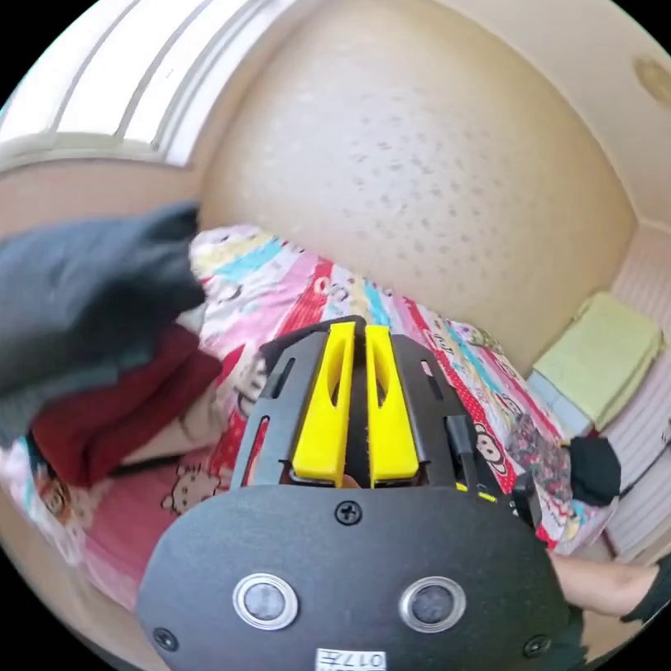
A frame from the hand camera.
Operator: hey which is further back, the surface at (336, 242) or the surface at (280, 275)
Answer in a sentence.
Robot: That would be the surface at (336, 242).
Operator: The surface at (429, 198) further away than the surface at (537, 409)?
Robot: Yes
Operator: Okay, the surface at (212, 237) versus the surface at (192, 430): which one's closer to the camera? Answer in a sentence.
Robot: That would be the surface at (192, 430).
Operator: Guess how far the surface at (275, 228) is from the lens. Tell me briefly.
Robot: Approximately 157.9 cm.
